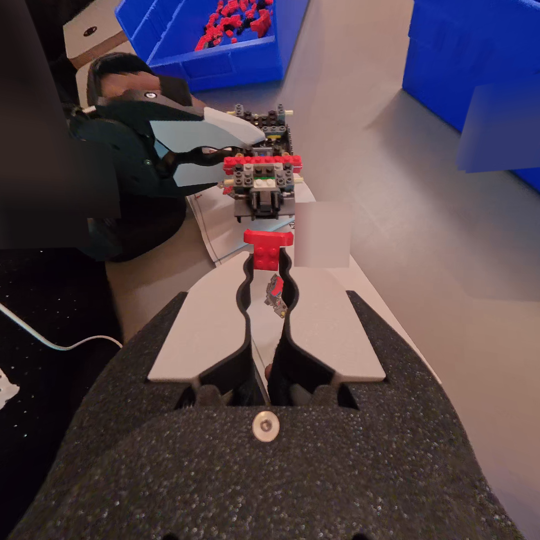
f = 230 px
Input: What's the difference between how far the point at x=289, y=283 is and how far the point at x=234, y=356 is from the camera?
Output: about 3.1 centimetres
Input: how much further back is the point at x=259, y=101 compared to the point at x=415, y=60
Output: about 8.3 centimetres
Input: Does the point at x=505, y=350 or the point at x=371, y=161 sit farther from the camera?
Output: the point at x=371, y=161
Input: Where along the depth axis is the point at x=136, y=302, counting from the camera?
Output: about 25.5 centimetres
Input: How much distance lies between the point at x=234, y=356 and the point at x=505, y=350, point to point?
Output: about 21.9 centimetres
